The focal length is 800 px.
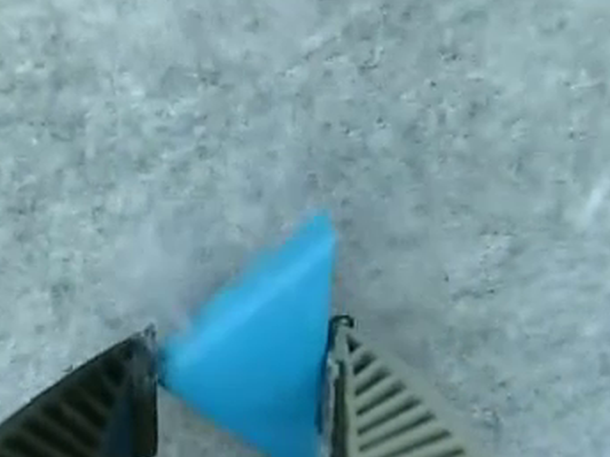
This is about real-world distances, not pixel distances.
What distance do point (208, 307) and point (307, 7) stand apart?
0.052 meters

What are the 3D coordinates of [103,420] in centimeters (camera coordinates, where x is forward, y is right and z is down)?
(10.6, -2.7, 2.6)

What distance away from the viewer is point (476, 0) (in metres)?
0.114

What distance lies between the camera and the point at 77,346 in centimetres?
13.8

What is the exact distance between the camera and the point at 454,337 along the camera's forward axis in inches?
5.90

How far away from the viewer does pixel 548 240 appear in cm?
14.0

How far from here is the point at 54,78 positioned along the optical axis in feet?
0.359

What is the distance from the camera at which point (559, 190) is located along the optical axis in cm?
13.5

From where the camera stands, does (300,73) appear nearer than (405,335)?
Yes

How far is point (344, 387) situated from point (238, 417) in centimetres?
2.2

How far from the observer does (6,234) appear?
123 millimetres

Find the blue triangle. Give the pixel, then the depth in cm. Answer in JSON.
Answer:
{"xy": [259, 351], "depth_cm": 12.2}

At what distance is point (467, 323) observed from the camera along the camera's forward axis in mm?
148

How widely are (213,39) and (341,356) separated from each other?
0.050 meters

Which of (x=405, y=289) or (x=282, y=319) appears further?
(x=405, y=289)

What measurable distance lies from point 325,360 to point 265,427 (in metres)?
0.015

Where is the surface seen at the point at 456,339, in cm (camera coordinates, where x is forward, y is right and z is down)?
(15.0, 2.7, 2.0)

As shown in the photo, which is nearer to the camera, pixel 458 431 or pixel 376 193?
pixel 458 431
